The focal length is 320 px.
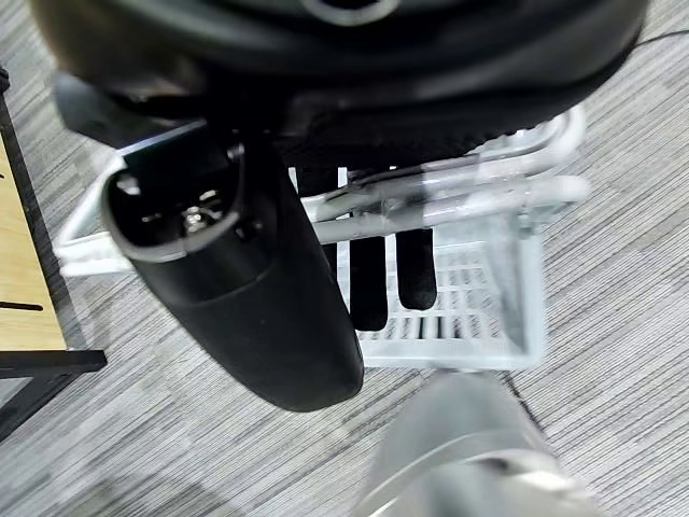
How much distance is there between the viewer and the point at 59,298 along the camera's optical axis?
0.895 metres

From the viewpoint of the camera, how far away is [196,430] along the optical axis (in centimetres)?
71.8

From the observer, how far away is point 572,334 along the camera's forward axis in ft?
1.870

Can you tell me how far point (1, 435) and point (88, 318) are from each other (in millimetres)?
394

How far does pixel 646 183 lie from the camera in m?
0.582

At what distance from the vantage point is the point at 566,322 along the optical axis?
1.890 feet

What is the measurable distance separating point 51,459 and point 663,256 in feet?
4.573

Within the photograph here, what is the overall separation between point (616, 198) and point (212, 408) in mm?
903

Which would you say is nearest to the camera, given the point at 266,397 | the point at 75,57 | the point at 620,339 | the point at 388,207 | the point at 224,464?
the point at 75,57

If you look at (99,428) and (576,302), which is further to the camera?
(99,428)

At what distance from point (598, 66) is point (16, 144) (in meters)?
1.578

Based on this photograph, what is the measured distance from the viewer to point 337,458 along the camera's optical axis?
0.626 metres

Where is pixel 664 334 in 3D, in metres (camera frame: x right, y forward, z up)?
(0.536, 0.538, -0.111)

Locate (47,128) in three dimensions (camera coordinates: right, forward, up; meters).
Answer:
(-0.979, 1.077, 0.461)

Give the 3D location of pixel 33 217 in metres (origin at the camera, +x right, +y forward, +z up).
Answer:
(-0.906, 0.954, 0.149)

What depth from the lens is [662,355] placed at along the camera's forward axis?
1.750 feet

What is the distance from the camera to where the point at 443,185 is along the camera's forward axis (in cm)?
9.9

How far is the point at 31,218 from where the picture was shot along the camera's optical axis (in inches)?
37.50

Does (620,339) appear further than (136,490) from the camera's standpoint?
No

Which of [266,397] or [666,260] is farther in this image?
[666,260]

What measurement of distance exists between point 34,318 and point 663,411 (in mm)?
1203

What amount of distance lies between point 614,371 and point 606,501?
206mm

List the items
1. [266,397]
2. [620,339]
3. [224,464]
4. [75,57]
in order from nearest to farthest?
[75,57], [266,397], [620,339], [224,464]
